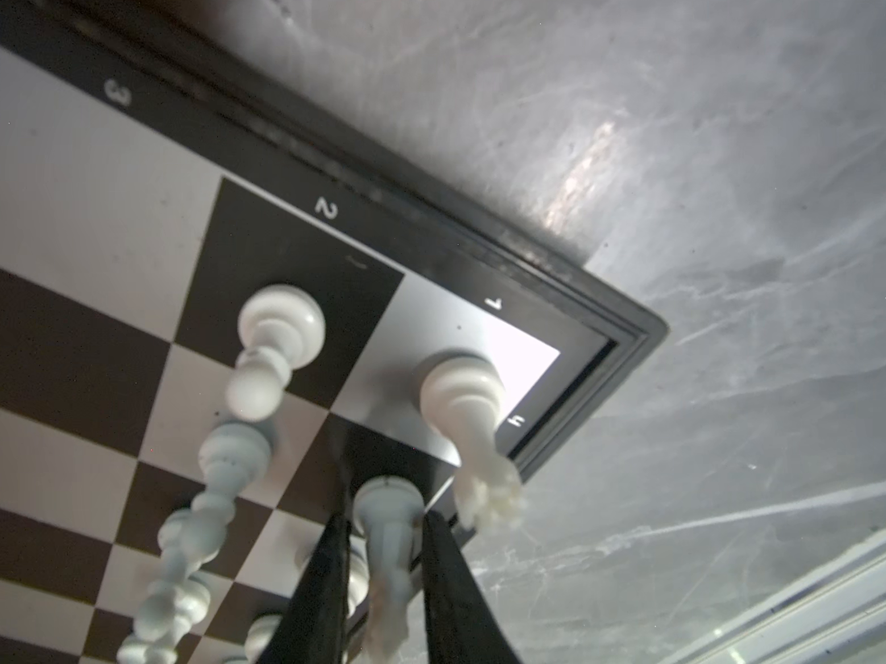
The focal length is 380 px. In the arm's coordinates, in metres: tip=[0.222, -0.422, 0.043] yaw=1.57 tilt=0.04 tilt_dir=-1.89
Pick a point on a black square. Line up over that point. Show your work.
Black square: at (261, 246)
Where the gripper would land: (383, 537)
Error right in the picture ~ -0.023 m
Error up in the picture ~ 0.067 m
Picture right, in the arm's axes = (cos(yaw), sin(yaw)) = (cos(1.57), sin(1.57)) = (0.001, 1.000)
Picture up, in the arm's axes = (-sin(yaw), cos(yaw)) = (-1.000, 0.001)
Move = error right * picture right + error up * picture up = -0.023 * (0.001, 1.000) + 0.067 * (-1.000, 0.001) = (-0.067, -0.023) m
Target = tip + move = (0.222, -0.422) + (-0.067, -0.023) = (0.155, -0.445) m
Distance to move = sqrt((-0.067)**2 + (-0.023)**2) = 0.071 m
Lined up before the move (within 0.02 m)? 0.071 >= 0.02, so no
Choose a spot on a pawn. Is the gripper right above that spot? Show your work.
Pawn: at (280, 321)
Where the gripper would land: (383, 537)
Error right in the picture ~ -0.018 m
Error up in the picture ~ 0.057 m
Picture right, in the arm's axes = (cos(yaw), sin(yaw)) = (cos(1.57), sin(1.57)) = (0.001, 1.000)
Picture up, in the arm's axes = (-sin(yaw), cos(yaw)) = (-1.000, 0.001)
Move = error right * picture right + error up * picture up = -0.018 * (0.001, 1.000) + 0.057 * (-1.000, 0.001) = (-0.057, -0.018) m
Target = tip + move = (0.222, -0.422) + (-0.057, -0.018) = (0.165, -0.440) m
Distance to move = sqrt((-0.057)**2 + (-0.018)**2) = 0.060 m
Lined up (within 0.02 m)? 0.060 >= 0.02, so no
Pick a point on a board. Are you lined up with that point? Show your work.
Board: at (79, 215)
Where the gripper would land: (383, 537)
Error right in the picture ~ -0.055 m
Error up in the picture ~ 0.072 m
Picture right, in the arm's axes = (cos(yaw), sin(yaw)) = (cos(1.57), sin(1.57)) = (0.001, 1.000)
Picture up, in the arm's axes = (-sin(yaw), cos(yaw)) = (-1.000, 0.001)
Move = error right * picture right + error up * picture up = -0.055 * (0.001, 1.000) + 0.072 * (-1.000, 0.001) = (-0.072, -0.055) m
Target = tip + move = (0.222, -0.422) + (-0.072, -0.055) = (0.150, -0.477) m
Distance to move = sqrt((-0.072)**2 + (-0.055)**2) = 0.091 m
Lined up (within 0.02 m)? 0.091 >= 0.02, so no
